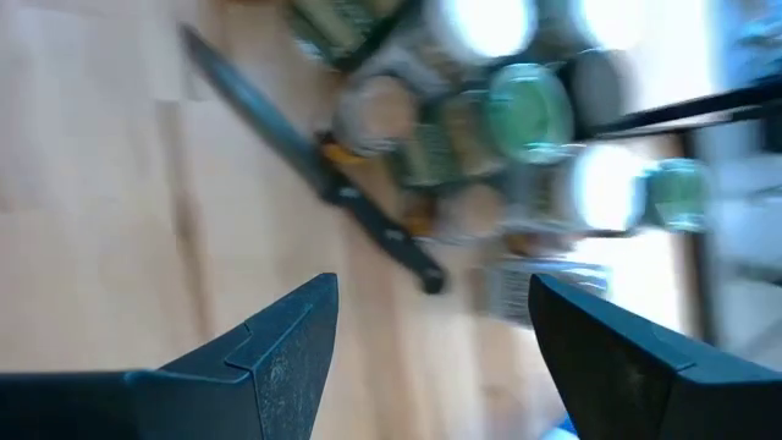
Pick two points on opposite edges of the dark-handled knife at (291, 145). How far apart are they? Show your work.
Real size ≈ 21.1 cm
Edge pixels: (184, 43), (441, 289)
Size in the image = sqrt((441 - 184)^2 + (289 - 43)^2) = 356 px
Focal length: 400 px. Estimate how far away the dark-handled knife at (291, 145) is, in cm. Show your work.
Depth = focal length * real size / size in the image = 400 * 21.1 / 356 = 23.7 cm
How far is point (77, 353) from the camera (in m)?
0.180
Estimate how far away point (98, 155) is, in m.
0.186
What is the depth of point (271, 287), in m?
0.224
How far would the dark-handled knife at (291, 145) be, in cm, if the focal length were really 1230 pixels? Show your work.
Depth = focal length * real size / size in the image = 1230 * 21.1 / 356 = 72.9 cm
